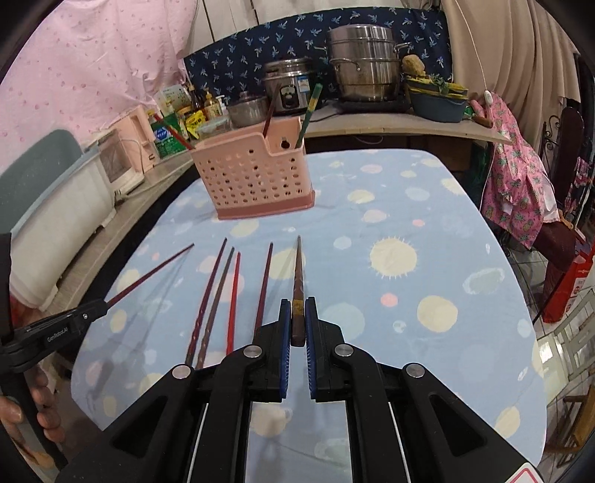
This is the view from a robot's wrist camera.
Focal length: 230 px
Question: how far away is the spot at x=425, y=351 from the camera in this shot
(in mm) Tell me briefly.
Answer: Maybe 180 millimeters.

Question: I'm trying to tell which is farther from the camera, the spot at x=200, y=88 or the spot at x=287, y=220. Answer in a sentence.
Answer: The spot at x=200, y=88 is the farther one.

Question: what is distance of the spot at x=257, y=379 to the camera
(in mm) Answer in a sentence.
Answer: The spot at x=257, y=379 sits about 65 millimeters away.

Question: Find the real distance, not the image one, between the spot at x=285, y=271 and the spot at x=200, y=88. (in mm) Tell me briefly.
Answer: Best guess: 1349 millimeters.

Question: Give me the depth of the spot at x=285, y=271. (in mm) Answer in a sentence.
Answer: It's 293 millimeters away.

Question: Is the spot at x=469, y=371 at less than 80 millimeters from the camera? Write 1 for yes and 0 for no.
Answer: 0

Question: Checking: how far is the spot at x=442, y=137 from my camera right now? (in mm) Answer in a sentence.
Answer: I'd say 621 millimeters.

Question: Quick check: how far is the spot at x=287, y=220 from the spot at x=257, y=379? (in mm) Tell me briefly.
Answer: About 318 millimeters.

